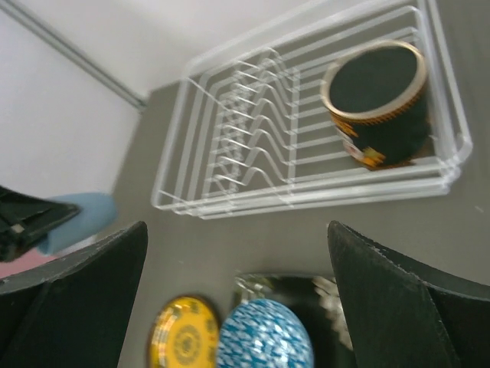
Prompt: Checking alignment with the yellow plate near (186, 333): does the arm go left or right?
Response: left

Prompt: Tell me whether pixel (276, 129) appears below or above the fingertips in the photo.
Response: above

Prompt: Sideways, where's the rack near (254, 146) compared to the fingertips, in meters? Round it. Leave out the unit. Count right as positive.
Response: 0.02

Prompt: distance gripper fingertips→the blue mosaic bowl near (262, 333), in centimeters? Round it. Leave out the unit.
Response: 24

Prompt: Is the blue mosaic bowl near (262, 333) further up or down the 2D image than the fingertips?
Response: down

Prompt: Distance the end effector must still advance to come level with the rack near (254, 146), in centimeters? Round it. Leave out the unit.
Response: 33

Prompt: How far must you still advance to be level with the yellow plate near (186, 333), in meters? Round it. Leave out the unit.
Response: 0.04

